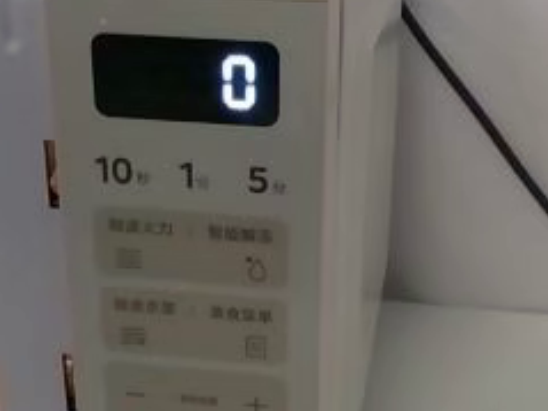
A grasp on the display at 173,79 requires a jaw opening of about 24mm.
